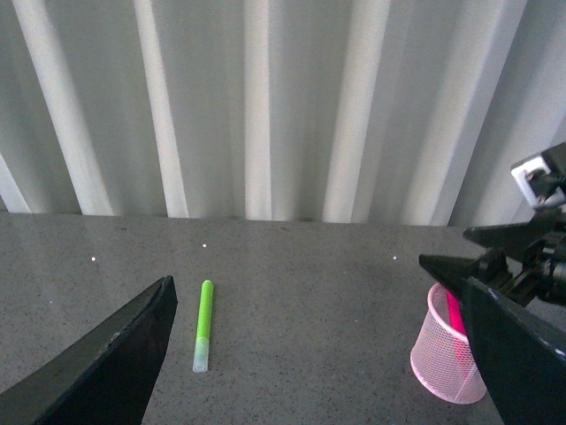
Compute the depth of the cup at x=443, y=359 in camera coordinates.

35 centimetres

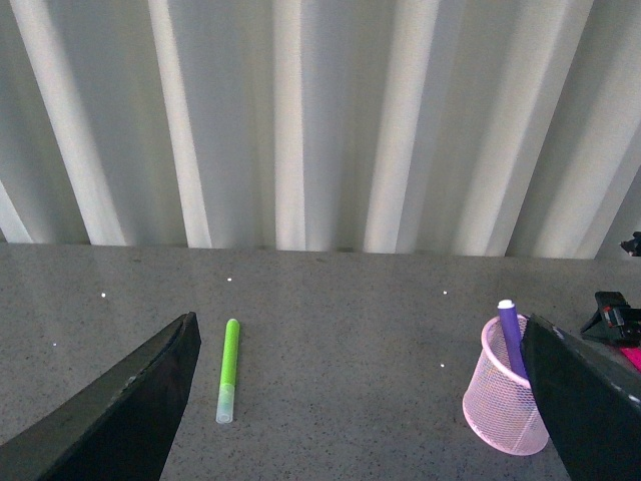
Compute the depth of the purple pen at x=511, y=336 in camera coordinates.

37 centimetres

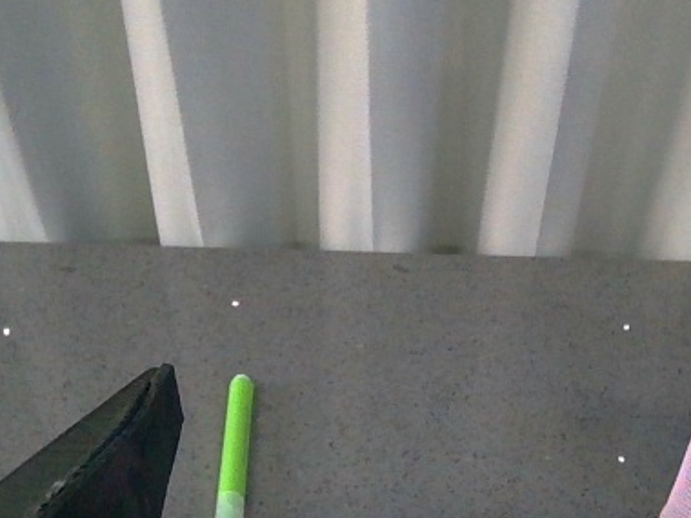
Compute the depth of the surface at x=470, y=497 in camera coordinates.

43 centimetres

